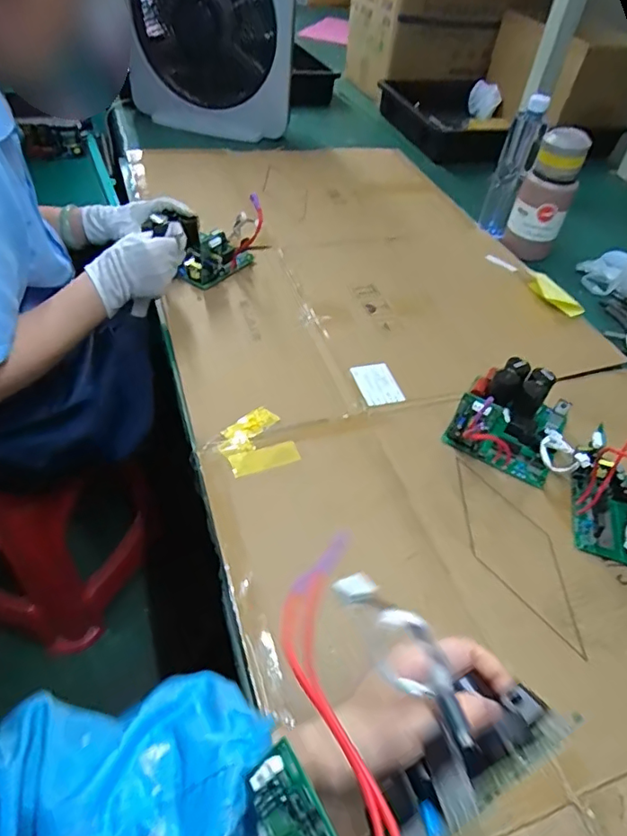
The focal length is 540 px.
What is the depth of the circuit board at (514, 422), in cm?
62.3
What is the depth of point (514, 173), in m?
0.908
